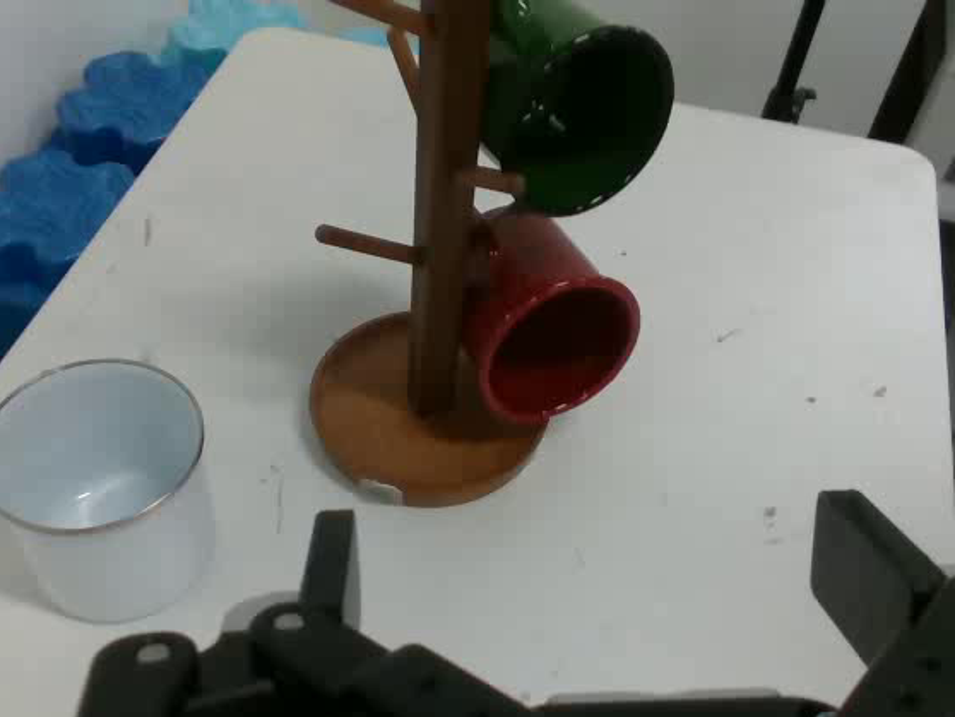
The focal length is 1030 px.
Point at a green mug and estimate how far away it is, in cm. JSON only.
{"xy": [581, 86], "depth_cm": 50.5}
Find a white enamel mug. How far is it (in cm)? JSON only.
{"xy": [89, 454], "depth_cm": 57.4}
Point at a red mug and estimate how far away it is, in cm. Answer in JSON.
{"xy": [550, 332], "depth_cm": 62.7}
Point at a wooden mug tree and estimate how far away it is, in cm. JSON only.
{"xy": [401, 418], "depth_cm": 62.6}
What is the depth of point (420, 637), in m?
0.552
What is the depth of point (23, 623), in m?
0.550
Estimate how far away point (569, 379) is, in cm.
60.6
